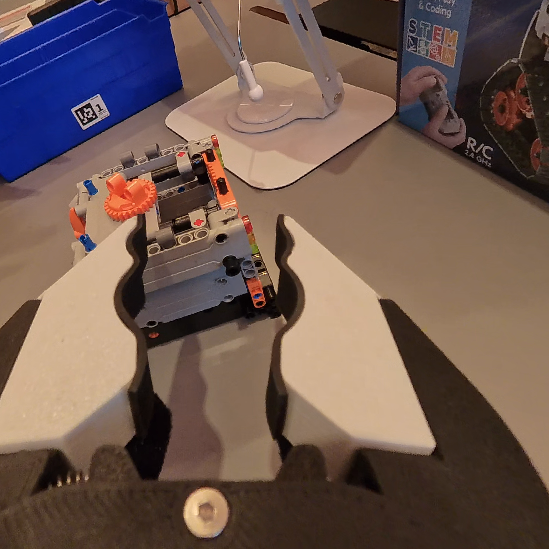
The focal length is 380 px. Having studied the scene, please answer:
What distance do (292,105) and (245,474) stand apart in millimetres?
342

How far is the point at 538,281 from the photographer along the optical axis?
24.5cm

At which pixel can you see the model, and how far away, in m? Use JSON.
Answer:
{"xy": [175, 233], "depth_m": 0.178}

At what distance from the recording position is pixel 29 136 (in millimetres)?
403

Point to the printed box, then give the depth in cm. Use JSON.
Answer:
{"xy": [538, 1], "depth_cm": 21.2}

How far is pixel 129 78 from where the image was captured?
1.441 ft

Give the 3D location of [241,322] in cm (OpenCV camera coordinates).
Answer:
(-2.5, 3.1, 25.3)

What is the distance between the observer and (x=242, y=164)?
35.6 centimetres

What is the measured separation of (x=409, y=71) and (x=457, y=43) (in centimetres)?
5.1

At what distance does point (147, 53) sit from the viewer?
1.428 feet

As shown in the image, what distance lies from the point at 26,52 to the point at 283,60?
1.283 ft

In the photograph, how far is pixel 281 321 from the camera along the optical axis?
0.249 metres

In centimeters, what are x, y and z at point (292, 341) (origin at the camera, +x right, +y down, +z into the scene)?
(0.3, 1.4, 8.3)

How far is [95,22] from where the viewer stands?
0.535 meters

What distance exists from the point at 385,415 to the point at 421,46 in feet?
1.001

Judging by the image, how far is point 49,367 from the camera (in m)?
0.068

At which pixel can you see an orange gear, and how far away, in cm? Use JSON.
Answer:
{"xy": [128, 190], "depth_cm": 17.8}
